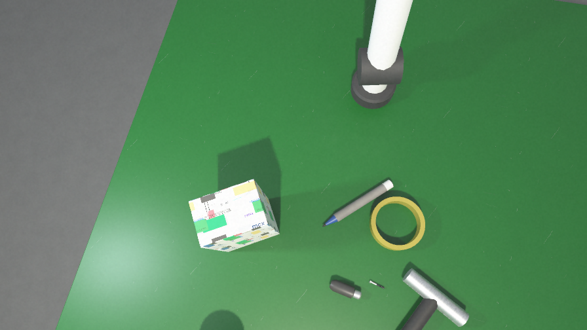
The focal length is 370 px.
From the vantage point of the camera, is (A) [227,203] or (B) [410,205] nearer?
(A) [227,203]

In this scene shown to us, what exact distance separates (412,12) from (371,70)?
0.25 m

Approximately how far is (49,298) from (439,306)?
4.617ft

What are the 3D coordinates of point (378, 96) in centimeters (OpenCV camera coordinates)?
(15.9, -12.7, 69.0)

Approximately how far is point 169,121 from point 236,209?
318mm

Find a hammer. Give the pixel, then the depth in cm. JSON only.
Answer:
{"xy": [431, 303], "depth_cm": 60.1}

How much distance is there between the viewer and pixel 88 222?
1.44 metres

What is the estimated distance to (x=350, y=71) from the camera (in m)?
0.75

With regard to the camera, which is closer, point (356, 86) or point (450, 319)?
point (450, 319)

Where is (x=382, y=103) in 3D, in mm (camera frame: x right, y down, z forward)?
(168, -116, 701)

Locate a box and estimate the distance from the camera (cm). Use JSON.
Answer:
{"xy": [233, 217], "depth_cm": 51.6}

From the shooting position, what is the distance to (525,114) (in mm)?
700

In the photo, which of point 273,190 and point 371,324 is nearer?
point 371,324

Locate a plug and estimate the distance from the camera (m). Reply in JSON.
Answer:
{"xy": [344, 289], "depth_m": 0.620}

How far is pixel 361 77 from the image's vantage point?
0.62 m

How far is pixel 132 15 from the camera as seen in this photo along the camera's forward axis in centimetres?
168.5

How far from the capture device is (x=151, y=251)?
677mm

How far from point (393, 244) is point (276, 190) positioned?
0.23 metres

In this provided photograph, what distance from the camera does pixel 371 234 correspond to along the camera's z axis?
66.0 cm

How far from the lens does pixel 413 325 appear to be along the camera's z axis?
1.950ft
